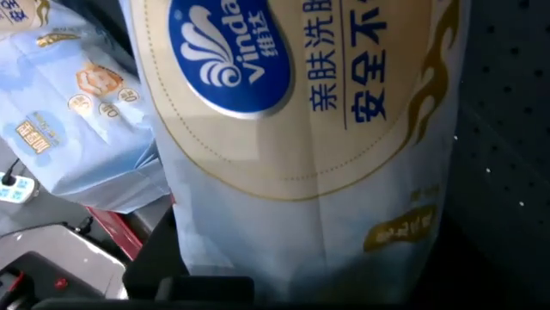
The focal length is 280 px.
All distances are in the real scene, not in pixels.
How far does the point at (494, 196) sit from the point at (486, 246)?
5.6cm.
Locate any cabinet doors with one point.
I can't find the cabinet doors in this picture.
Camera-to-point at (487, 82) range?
25.8cm.
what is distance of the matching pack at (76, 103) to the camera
14.7cm.
